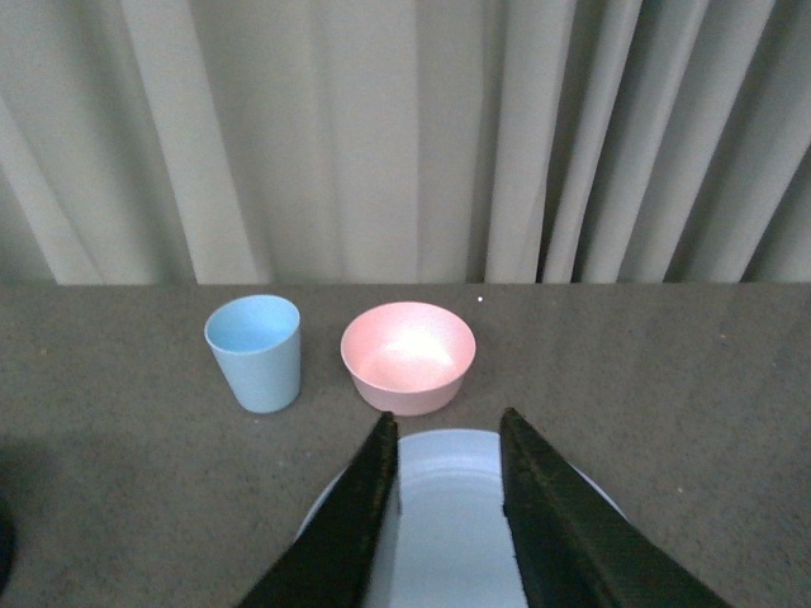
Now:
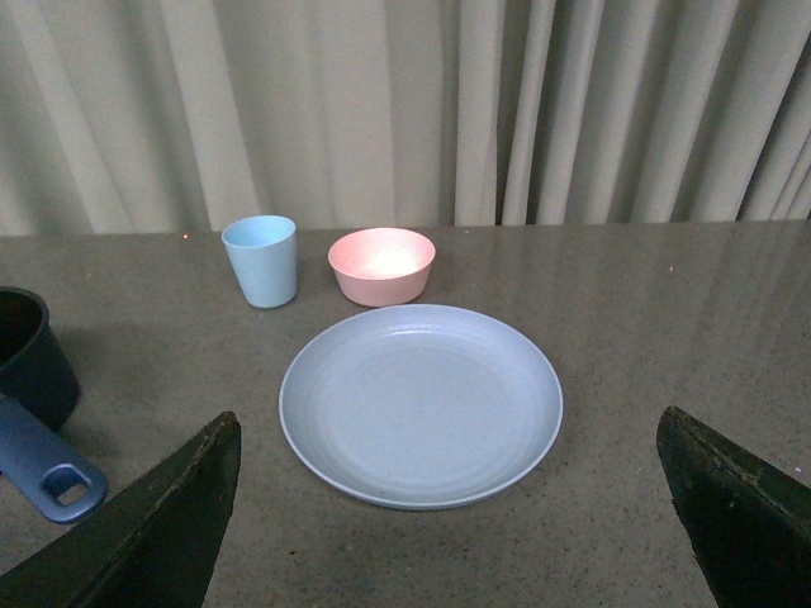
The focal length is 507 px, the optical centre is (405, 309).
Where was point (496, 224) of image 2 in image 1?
[536, 282]
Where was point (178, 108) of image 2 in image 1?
[153, 140]
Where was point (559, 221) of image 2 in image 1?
[612, 278]
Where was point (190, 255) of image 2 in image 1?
[170, 321]
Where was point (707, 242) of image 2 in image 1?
[791, 313]
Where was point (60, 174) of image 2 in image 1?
[11, 213]
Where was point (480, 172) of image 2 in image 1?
[524, 225]
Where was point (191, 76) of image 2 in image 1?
[169, 107]
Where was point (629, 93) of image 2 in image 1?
[714, 136]
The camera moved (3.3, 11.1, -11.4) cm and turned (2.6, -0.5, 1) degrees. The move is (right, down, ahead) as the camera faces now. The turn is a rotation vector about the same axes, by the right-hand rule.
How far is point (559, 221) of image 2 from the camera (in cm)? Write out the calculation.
Same point in image 1: (612, 278)
Lens distortion: small
Without the rotation = (612, 278) rotated by (-2.6, 0.5, -1) degrees = (616, 297)
Disparity in y = 297 − 221 = 76 px
Pixels from centre = 297 − 309 = -12 px
Depth = (focal length × move down − pixels from centre × move ahead) / disparity = (507 × 11.1 − (-12) × (-11.4)) / 76 = (5627.7 − 136.8) / 76 = 5490.9 / 76 = 72.2 cm
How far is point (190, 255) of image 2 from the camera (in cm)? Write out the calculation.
Same point in image 1: (170, 321)
Lens distortion: small
Without the rotation = (170, 321) rotated by (-2.6, 0.5, -1) degrees = (175, 348)
Disparity in y = 348 − 255 = 93 px
Pixels from centre = 348 − 309 = 39 px
Depth = (focal length × move down − pixels from centre × move ahead) / disparity = (507 × 11.1 − 39 × (-11.4)) / 93 = (5627.7 − (-444.6)) / 93 = 6072.3 / 93 = 65.3 cm
